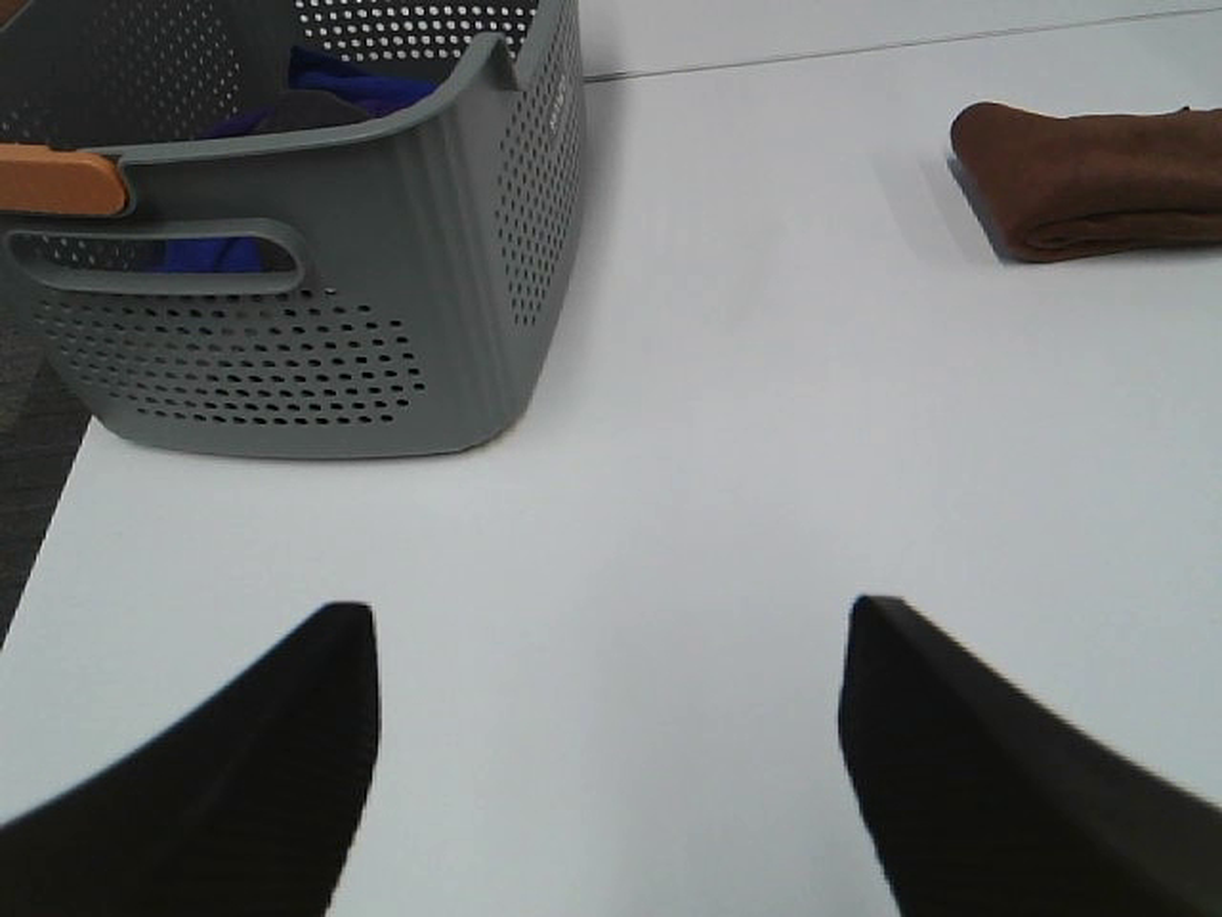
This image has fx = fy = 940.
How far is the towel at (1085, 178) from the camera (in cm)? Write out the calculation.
True size ≈ 8.1 cm
Edges: (1085, 117), (1085, 258)
Size in the image = 258 − 117 = 141 px
Distance from the camera = focal length × true size ÷ size in the image = 940 × 8.1 ÷ 141 = 54.0 cm
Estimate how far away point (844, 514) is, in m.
0.43
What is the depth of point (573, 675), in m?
0.39
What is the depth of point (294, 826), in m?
0.09
